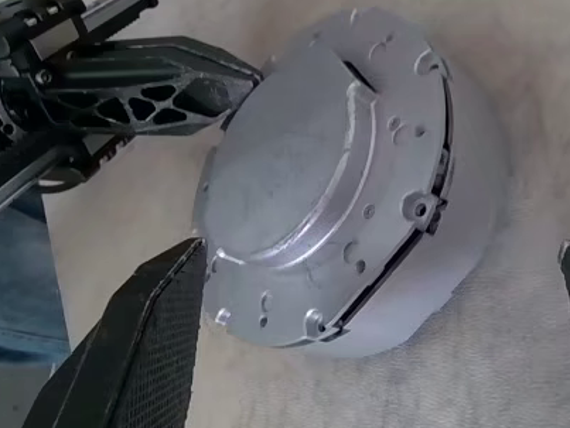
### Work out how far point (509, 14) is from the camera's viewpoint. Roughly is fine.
15 centimetres.

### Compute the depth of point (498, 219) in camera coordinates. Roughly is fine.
14 centimetres.

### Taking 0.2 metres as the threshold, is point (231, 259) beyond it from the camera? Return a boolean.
False

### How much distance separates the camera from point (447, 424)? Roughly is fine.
13 centimetres.

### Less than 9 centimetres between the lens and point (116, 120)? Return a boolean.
False

